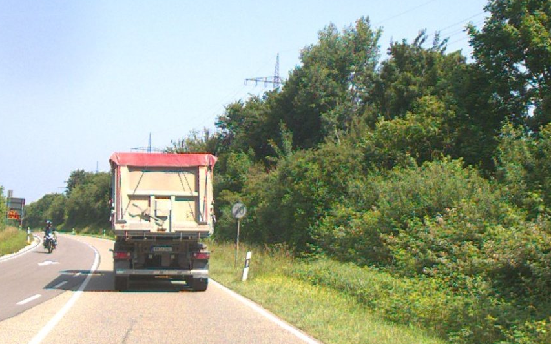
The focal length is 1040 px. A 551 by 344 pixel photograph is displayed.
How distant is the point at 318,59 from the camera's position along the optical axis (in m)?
78.3

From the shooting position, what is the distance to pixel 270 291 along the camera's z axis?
25.2 meters

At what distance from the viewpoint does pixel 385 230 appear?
3194 centimetres

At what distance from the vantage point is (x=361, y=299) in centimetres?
2250

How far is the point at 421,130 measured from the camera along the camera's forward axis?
44.8 metres

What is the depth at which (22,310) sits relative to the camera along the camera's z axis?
19870 millimetres

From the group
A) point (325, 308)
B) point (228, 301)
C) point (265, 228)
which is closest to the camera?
point (325, 308)

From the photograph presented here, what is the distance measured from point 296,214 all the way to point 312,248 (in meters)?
5.14

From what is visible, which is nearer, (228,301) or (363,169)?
(228,301)

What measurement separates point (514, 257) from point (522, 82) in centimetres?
2656

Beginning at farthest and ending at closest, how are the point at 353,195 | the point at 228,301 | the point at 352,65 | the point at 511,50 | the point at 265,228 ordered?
the point at 352,65 → the point at 265,228 → the point at 511,50 → the point at 353,195 → the point at 228,301

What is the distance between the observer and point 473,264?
23834 mm

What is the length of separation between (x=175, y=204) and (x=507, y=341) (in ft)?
39.2

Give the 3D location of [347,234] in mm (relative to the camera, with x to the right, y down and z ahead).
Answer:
(2552, 2131, 37242)

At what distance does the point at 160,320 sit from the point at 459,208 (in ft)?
41.9

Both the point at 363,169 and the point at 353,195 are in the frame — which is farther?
the point at 363,169

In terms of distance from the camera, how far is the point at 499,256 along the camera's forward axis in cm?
2206

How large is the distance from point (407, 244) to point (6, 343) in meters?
18.0

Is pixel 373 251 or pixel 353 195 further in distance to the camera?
pixel 353 195

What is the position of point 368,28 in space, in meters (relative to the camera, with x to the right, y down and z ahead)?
(6.78, -10.05, 77.63)

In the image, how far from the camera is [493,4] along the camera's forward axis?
154 feet

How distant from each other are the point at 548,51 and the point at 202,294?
22638 mm

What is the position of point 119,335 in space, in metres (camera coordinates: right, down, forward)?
(-2.33, 2.34, 15.38)
